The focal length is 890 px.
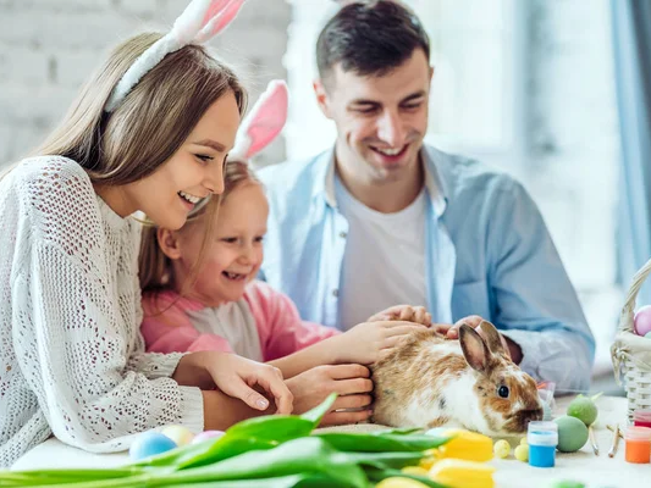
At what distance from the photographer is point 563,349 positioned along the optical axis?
1.76 meters

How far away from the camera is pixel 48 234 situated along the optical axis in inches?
47.3

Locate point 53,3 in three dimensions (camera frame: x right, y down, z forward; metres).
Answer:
(-0.65, -0.58, 2.13)

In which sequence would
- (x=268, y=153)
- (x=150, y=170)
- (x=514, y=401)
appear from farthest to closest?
(x=268, y=153) → (x=150, y=170) → (x=514, y=401)

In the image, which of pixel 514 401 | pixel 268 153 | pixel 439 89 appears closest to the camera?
pixel 514 401

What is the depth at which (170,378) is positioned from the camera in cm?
130

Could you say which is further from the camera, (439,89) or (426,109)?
(439,89)

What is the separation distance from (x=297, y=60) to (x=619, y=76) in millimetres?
1025

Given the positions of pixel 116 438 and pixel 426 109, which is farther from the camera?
pixel 426 109

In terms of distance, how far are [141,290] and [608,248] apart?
2031 millimetres

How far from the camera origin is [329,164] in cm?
213

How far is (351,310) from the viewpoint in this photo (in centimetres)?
202

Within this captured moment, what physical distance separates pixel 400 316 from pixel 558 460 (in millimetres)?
407

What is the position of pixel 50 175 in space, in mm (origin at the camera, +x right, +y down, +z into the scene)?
(-386, -97, 1244)

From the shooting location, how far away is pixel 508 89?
316 cm

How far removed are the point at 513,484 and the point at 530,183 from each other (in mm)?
2328

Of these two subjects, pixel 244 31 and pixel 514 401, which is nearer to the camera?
pixel 514 401

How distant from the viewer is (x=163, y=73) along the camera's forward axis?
4.48ft

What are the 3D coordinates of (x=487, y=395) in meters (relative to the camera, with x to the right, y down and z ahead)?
(0.21, 0.20, 1.16)

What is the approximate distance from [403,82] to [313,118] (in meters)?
0.91

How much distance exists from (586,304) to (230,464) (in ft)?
8.42

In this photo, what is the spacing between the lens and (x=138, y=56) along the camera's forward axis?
140 cm

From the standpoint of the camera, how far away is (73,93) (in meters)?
2.15
